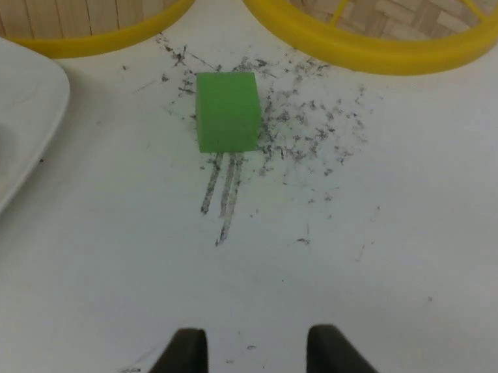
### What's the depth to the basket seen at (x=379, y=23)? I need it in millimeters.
404 millimeters

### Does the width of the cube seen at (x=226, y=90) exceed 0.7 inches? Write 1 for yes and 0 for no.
1

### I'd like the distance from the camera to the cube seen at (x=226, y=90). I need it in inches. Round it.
13 inches

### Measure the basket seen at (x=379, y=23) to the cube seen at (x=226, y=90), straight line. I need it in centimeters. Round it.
14 centimeters

